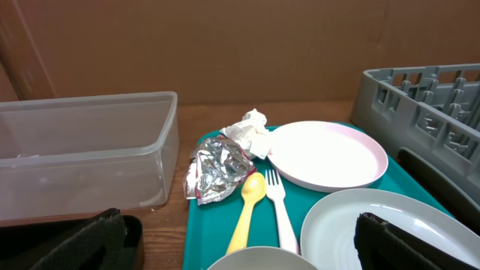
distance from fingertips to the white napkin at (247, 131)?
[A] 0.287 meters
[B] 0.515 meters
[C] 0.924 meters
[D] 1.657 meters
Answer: A
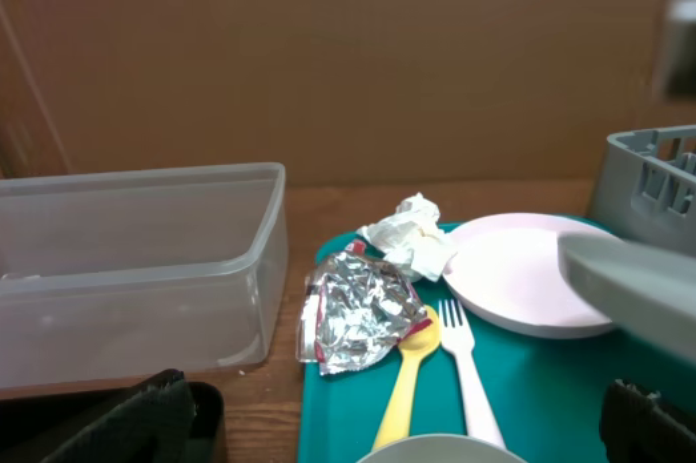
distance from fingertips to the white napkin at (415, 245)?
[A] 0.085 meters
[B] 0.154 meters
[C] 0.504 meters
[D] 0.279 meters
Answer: D
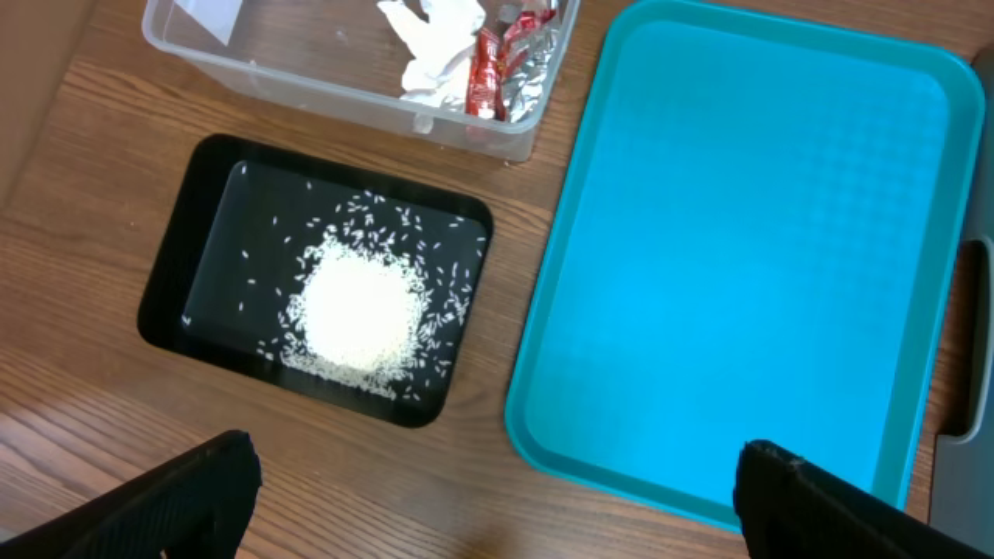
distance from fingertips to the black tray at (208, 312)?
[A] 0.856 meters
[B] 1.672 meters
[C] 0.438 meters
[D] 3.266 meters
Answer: C
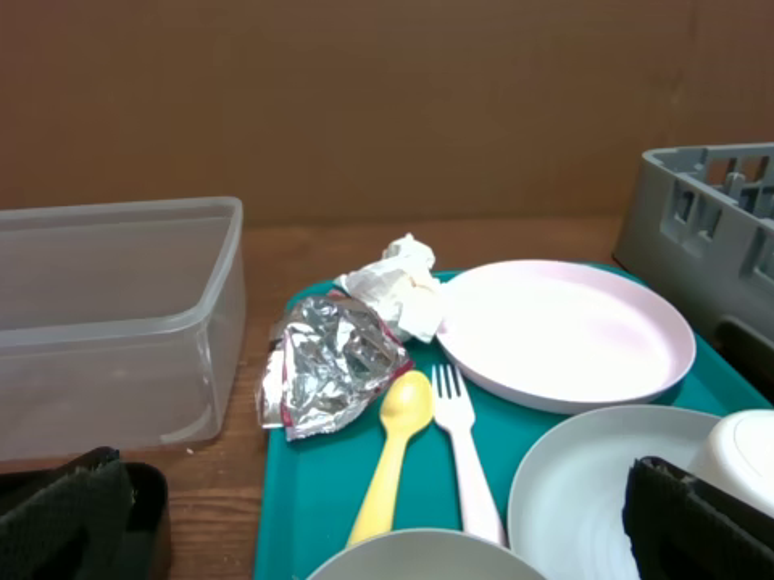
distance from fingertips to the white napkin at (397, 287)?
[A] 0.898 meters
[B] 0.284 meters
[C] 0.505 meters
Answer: B
